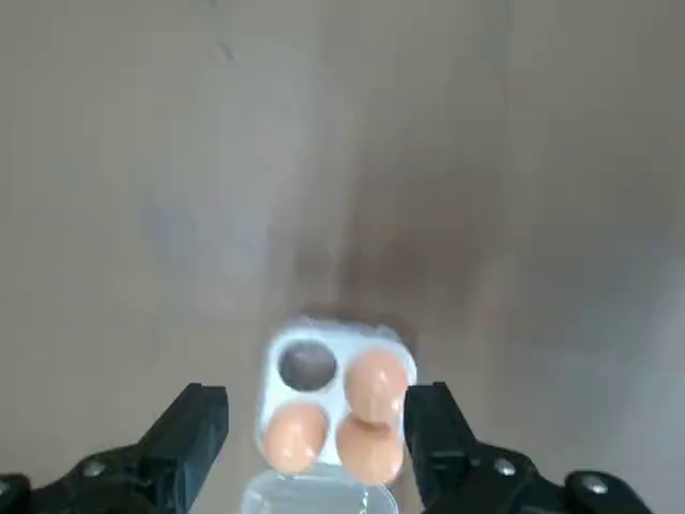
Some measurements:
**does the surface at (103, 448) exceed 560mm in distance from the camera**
no

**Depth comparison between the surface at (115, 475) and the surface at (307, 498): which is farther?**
the surface at (307, 498)

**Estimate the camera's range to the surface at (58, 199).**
276mm

